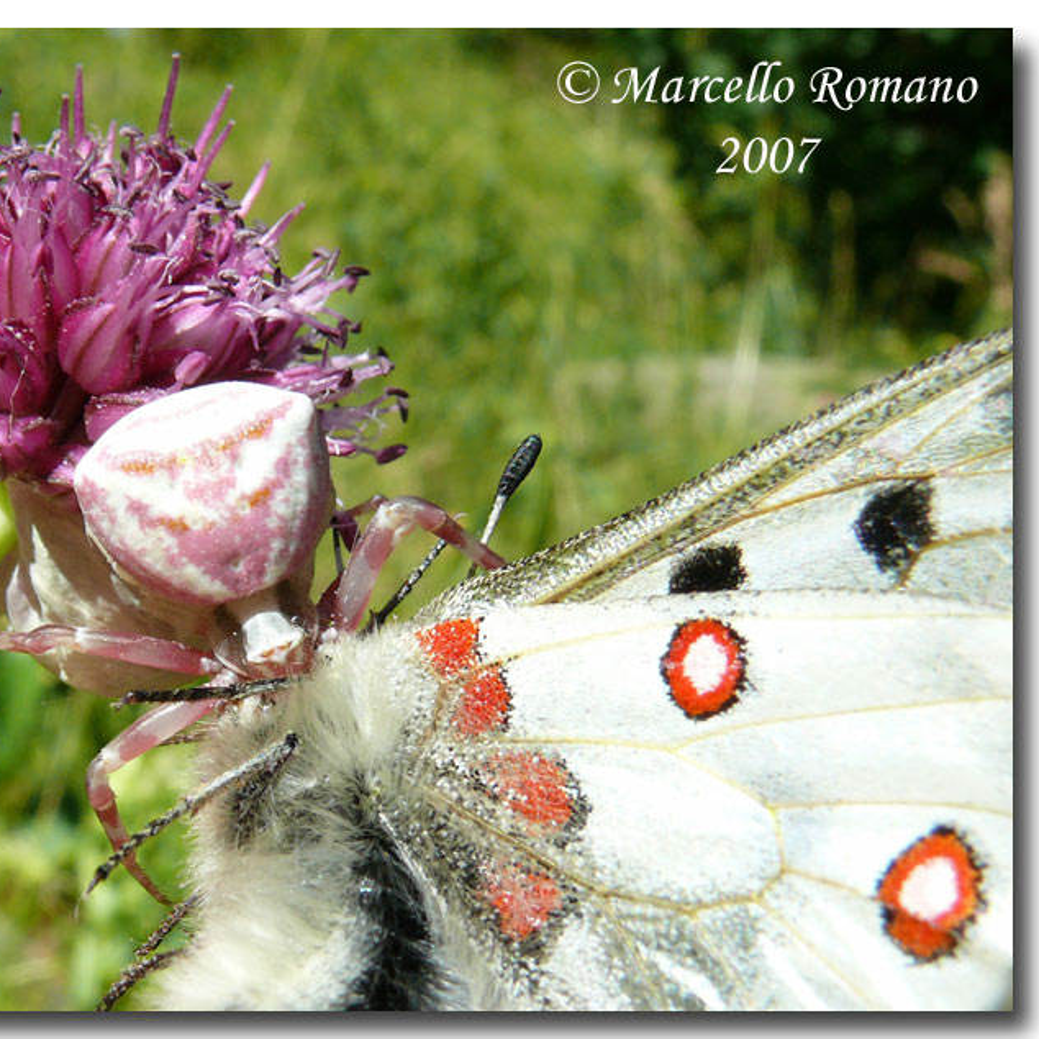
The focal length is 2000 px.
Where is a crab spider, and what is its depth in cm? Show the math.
Location: (220, 551)
Opposite edges: (87, 792), (318, 418)
Size in pixels = sqrt((318 - 87)**2 + (792 - 418)**2) = 440 px
Physical size ~ 1.4 cm
Distance = focal length * physical size / size in pixels = 2000 * 1.4 / 440 = 6.4 cm
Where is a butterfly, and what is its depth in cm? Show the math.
Location: (656, 753)
Opposite edges: (125, 975), (1010, 602)
Size in pixels = sqrt((1010 - 125)**2 + (975 - 602)**2) = 960 px
Physical size ~ 3.2 cm
Distance = focal length * physical size / size in pixels = 2000 * 3.2 / 960 = 6.7 cm
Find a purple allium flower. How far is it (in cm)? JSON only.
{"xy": [58, 348], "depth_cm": 6.7}
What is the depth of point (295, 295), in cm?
7.3
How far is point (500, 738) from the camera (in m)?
0.067
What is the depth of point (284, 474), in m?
0.064
